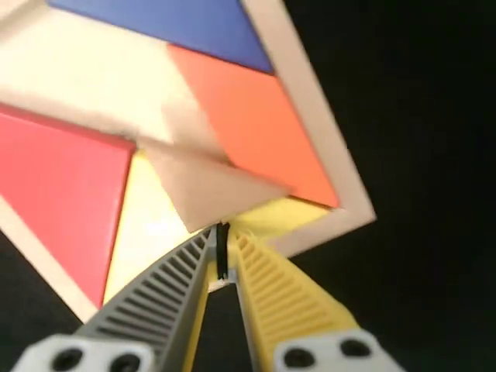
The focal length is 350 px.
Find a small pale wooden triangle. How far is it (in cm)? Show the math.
Location: (209, 191)
Endpoints: (188, 230), (216, 160)
Span in pixels = sqrt((216 - 188)**2 + (230 - 160)**2) = 75 px
Actual span ~ 2.7 cm
Distance = focal length * actual span / span in pixels = 350 * 2.7 / 75 = 12.6 cm
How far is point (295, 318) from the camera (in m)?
0.085
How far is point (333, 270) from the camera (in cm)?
13.7
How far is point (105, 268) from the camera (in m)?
0.131
